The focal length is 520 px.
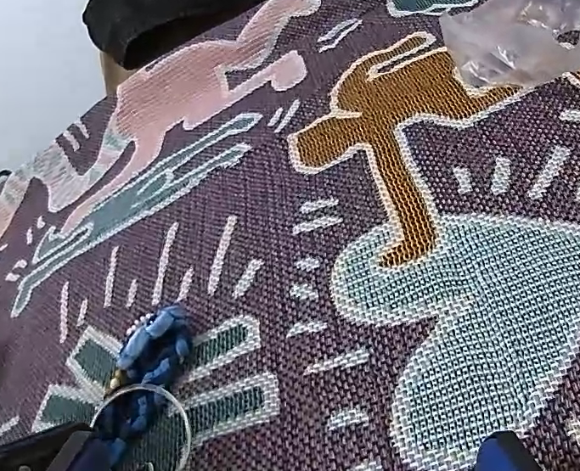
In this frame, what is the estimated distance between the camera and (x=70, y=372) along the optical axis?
26.9 centimetres

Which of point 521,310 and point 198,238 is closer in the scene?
point 521,310

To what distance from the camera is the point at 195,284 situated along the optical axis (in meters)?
0.262

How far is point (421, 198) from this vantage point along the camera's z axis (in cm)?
22.5

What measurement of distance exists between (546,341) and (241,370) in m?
0.119

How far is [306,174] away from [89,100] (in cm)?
166.9

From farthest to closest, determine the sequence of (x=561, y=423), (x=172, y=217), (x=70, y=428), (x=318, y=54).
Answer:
(x=318, y=54), (x=172, y=217), (x=70, y=428), (x=561, y=423)

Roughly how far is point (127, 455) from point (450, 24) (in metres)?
0.256

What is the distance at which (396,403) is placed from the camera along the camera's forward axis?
16.5cm

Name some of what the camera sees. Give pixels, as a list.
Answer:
- silver hoop (153, 434)

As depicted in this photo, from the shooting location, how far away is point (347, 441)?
16.3 centimetres

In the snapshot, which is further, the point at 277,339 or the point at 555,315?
the point at 277,339

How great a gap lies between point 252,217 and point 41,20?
1.634 meters

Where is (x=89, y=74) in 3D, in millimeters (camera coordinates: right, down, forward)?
(-684, -571, 1659)

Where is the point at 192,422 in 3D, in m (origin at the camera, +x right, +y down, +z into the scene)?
(-0.040, 0.076, 0.202)

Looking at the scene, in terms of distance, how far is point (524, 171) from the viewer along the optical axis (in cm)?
20.4

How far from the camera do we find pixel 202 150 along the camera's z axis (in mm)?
357

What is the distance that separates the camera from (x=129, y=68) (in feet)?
2.020
